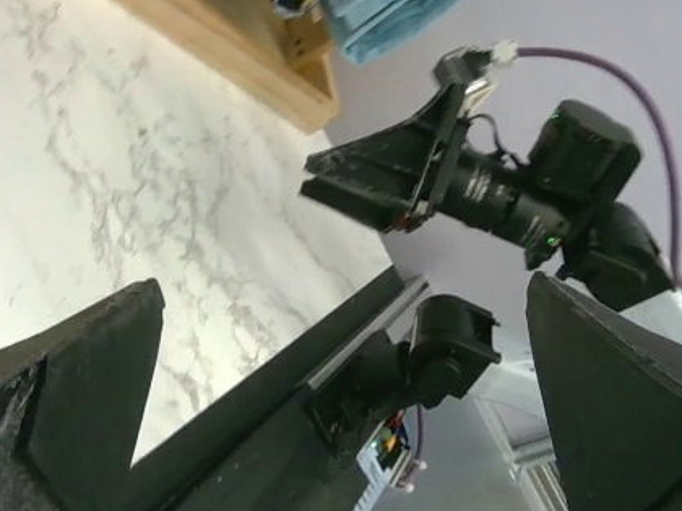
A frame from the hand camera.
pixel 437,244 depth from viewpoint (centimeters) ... 93
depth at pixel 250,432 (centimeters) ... 52
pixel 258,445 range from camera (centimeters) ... 51
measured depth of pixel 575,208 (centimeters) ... 48
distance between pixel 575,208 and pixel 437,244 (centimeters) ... 44
